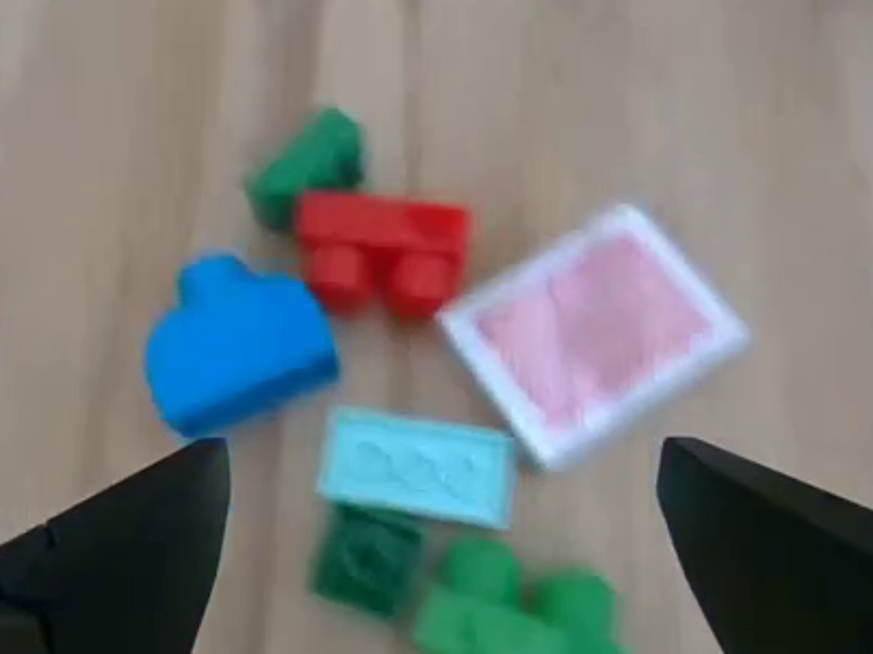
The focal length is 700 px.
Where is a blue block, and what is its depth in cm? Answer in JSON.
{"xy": [239, 351], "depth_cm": 24.0}
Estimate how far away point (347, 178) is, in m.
0.280
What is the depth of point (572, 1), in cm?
32.7
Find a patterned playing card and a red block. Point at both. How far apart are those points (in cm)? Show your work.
Patterned playing card: pixel (594, 332), depth ≈ 25.3 cm
Red block: pixel (378, 245), depth ≈ 25.4 cm
Gap across the image ≈ 8.4 cm
Depth gap = 25.4 − 25.3 = 0.1 cm
Distance = √(gap across the image² + depth gap²) = √(8.4² + 0.1²) = 8.4 cm
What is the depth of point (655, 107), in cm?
30.6
